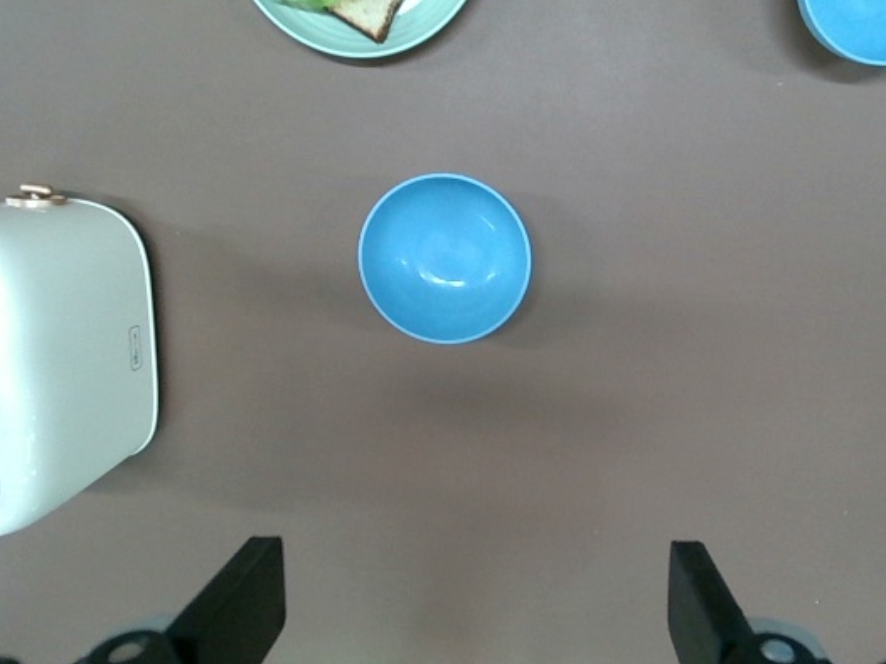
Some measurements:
Which side edge of the image, left or right, would the white toaster reach first if pushed sideways along the shortest route out?
left
If the camera had to dodge the white toaster, which way should it dodge, left or right?
right
